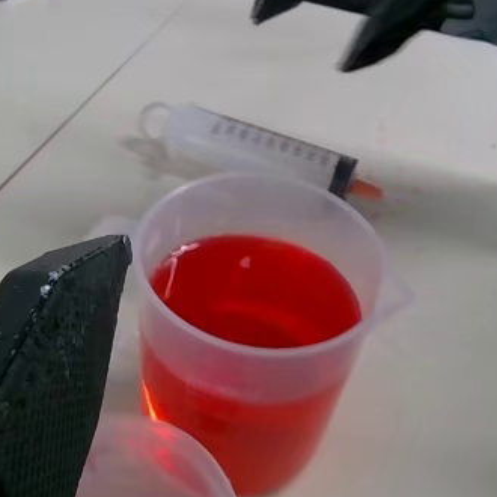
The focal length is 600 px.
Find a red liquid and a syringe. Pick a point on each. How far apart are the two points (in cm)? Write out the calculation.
Red liquid: pixel (250, 289), depth ≈ 25.0 cm
Syringe: pixel (220, 142), depth ≈ 40.7 cm
Gap across the image ≈ 8.6 cm
Depth gap = 40.7 − 25.0 = 15.7 cm
Straight-line distance = √(gap across the image² + depth gap²) = √(8.6² + 15.7²) = 17.9 cm
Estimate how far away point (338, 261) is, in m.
0.238
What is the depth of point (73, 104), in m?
0.423
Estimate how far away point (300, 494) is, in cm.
23.8
